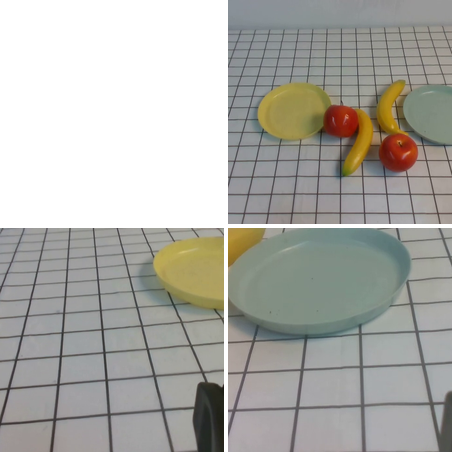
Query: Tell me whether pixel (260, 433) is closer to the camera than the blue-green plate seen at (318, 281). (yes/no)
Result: Yes.
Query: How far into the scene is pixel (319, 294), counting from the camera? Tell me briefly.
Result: 15.4 inches from the camera.
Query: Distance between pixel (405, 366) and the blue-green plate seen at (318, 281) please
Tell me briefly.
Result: Estimated: 5.8 inches.
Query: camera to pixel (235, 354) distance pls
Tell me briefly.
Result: 13.4 inches from the camera.
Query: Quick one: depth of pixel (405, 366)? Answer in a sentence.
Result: Its depth is about 12.2 inches.
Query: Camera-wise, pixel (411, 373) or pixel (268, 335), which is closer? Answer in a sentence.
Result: That would be pixel (411, 373).
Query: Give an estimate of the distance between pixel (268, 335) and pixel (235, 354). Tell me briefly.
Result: Around 1.3 inches.
